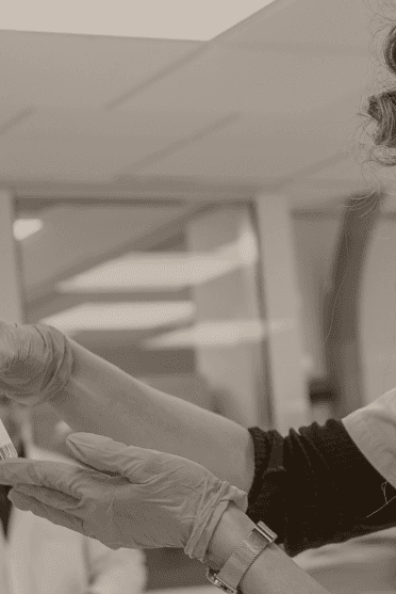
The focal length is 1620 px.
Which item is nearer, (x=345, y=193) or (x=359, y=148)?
(x=359, y=148)

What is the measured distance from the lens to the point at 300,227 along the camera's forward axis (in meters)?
5.60

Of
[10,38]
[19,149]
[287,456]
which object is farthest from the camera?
[19,149]

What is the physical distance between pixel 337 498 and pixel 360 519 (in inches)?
1.6

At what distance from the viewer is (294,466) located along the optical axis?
1.57 metres

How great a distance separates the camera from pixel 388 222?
5.71 m

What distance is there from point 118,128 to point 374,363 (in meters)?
1.58

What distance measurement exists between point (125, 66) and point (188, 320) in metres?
1.53

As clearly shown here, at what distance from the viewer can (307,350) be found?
18.2 ft

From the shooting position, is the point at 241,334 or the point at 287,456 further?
the point at 241,334

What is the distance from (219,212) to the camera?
5425 mm

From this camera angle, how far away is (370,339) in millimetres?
5693

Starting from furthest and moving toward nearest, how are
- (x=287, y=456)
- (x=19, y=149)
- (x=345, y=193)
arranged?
(x=345, y=193)
(x=19, y=149)
(x=287, y=456)

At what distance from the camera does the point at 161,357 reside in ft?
17.4

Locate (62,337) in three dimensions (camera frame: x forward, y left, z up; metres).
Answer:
(1.57, 0.13, -0.04)

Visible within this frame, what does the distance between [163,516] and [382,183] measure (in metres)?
0.51

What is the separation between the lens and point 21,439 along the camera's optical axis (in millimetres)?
4455

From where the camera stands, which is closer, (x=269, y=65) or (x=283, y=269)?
(x=269, y=65)

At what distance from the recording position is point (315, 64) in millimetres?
4148

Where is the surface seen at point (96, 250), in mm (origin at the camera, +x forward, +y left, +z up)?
(5279, 327, 149)

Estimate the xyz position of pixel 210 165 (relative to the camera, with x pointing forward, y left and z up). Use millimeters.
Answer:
(5089, -39, 405)

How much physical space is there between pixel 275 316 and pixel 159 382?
0.46 m

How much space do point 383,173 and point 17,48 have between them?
2099 millimetres
